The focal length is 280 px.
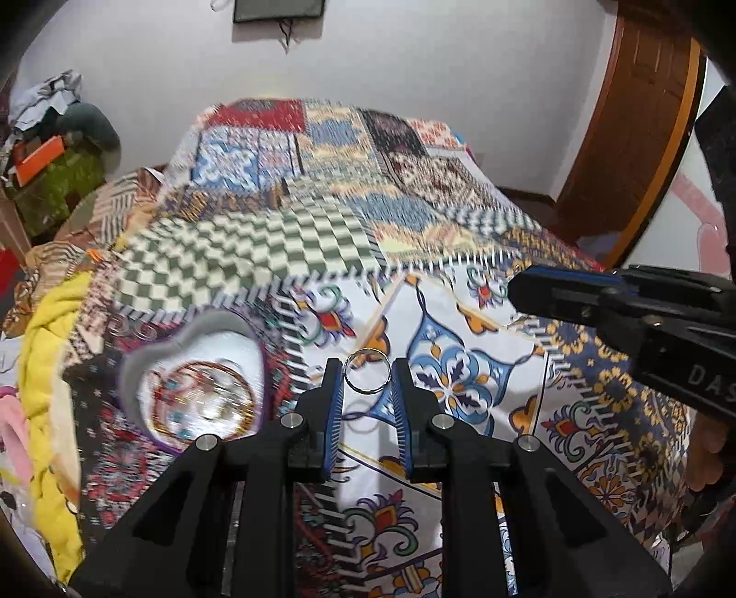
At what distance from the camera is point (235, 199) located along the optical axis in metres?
0.403

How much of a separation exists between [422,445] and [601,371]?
7.88 inches

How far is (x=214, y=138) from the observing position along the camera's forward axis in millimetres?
434

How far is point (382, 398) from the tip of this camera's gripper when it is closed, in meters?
0.058

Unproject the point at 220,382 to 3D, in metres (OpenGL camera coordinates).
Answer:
(-0.086, -0.050, -0.142)

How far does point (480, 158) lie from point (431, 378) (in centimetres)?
181.9

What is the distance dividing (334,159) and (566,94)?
1.935 m

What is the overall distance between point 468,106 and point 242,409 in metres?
1.740

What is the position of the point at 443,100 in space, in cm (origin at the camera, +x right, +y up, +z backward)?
(40.3, 106.8, -123.6)

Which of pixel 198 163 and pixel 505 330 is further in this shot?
pixel 198 163

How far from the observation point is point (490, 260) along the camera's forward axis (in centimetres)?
26.3

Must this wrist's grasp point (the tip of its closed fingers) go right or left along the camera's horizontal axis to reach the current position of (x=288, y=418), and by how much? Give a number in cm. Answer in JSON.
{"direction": "left", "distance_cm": 2.5}

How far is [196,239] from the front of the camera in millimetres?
227

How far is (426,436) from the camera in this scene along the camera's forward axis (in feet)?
0.245

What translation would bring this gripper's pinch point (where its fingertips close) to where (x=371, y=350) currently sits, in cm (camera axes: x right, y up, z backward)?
(0.2, -0.3, -6.2)

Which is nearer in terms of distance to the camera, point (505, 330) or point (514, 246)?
point (505, 330)

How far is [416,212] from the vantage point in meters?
0.342

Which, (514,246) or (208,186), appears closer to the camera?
(514,246)

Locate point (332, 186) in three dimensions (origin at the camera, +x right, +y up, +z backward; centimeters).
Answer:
(-5.4, 16.0, -38.8)

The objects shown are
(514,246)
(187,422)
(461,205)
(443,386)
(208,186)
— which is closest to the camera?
(187,422)

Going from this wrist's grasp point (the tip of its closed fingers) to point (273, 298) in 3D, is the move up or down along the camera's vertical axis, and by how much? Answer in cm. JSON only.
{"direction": "up", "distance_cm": 3.3}

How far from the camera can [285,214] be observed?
273 mm

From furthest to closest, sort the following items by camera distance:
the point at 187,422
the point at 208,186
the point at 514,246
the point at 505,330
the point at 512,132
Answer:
the point at 512,132, the point at 208,186, the point at 514,246, the point at 505,330, the point at 187,422

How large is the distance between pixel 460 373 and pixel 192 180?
1.619 ft

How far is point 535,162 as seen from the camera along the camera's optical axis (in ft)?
5.410

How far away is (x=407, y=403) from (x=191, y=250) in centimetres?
23.2

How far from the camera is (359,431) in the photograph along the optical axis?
6.32 inches
